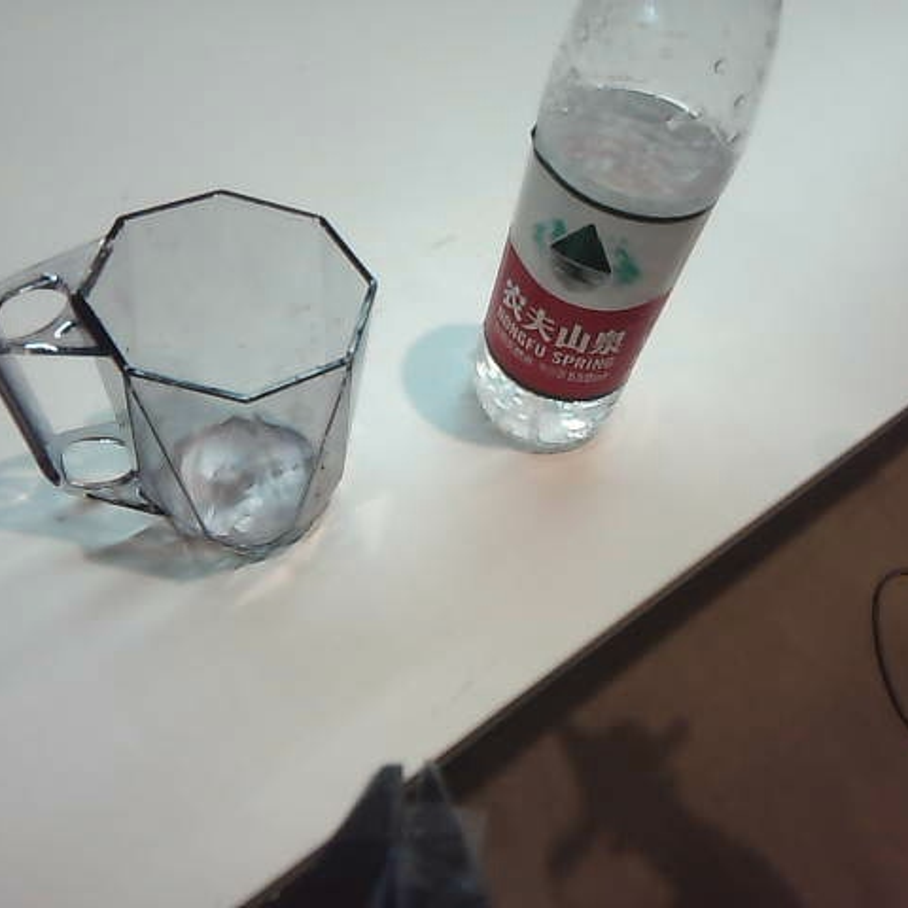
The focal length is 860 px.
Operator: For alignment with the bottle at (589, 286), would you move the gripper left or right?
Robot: right
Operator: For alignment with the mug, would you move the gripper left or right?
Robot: left
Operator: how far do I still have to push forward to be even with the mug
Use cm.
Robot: approx. 21.2 cm
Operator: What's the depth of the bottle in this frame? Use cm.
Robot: approx. 27.2 cm
